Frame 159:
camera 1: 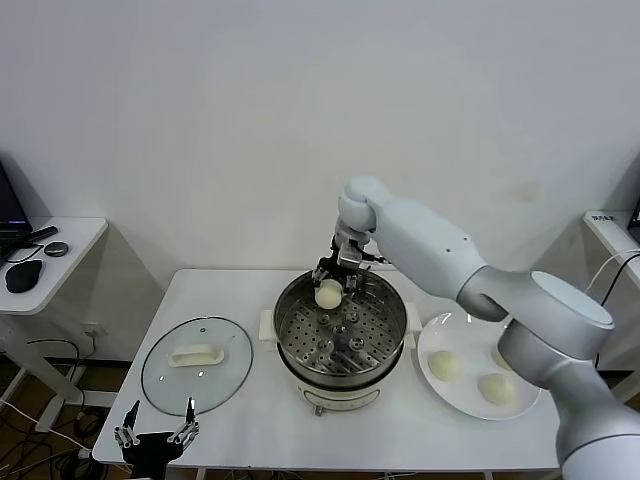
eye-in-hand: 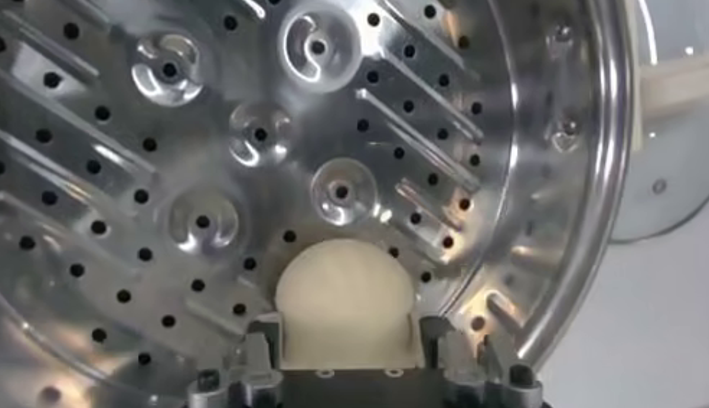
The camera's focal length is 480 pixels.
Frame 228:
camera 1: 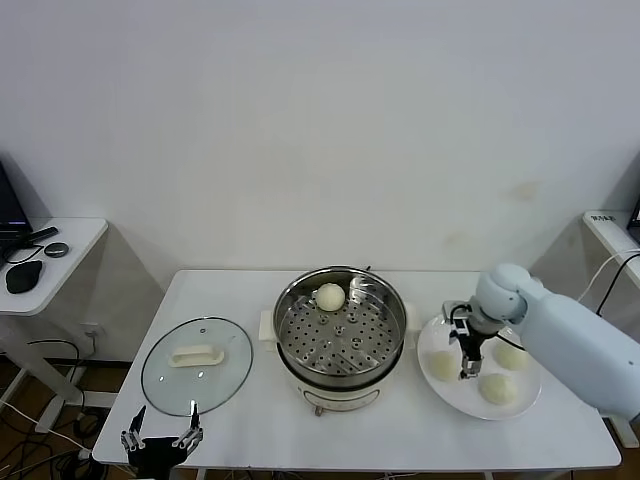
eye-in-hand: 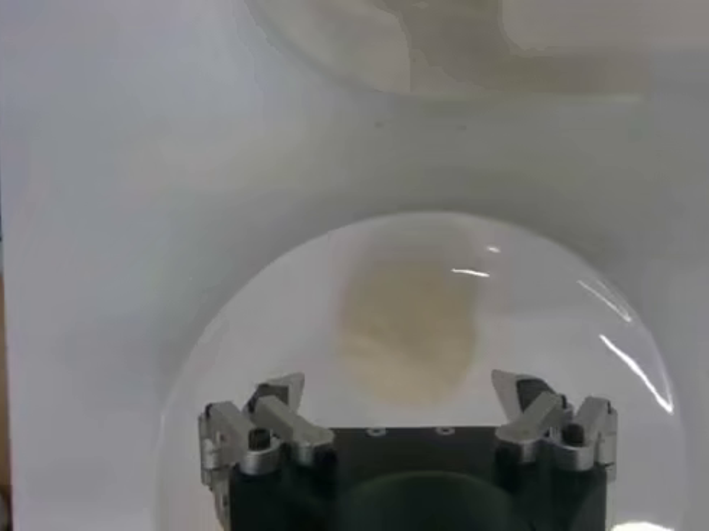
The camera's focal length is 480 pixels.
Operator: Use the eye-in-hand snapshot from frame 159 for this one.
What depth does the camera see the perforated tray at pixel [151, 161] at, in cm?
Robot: 22.3 centimetres
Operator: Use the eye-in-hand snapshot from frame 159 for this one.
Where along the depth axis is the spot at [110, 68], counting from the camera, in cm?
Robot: 21.1 centimetres
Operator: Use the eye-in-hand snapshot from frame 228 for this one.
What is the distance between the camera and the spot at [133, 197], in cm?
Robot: 28.5 centimetres
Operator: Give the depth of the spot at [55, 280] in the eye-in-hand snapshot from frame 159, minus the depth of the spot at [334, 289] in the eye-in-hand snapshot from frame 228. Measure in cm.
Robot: -6.3 centimetres
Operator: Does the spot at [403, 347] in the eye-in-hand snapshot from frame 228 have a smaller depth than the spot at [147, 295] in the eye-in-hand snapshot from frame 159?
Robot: Nope
